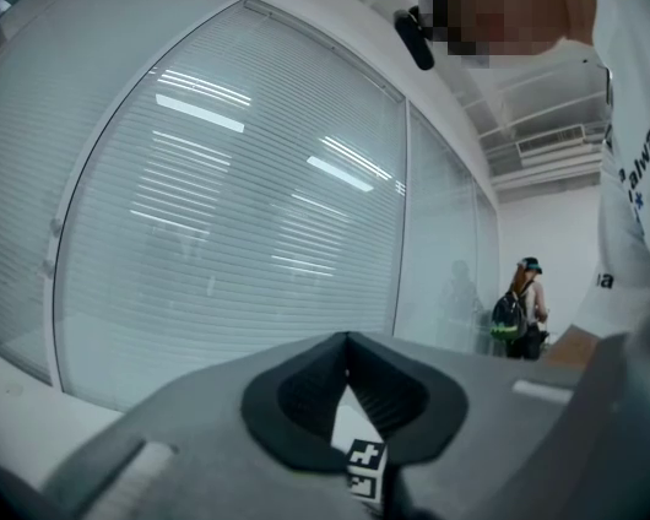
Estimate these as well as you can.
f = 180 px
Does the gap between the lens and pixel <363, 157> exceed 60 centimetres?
yes
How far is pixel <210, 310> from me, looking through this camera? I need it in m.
0.514
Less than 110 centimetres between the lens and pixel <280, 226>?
yes
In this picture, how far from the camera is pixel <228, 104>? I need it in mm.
505
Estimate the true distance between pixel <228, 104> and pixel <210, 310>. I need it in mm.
721
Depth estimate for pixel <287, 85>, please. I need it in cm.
61.2
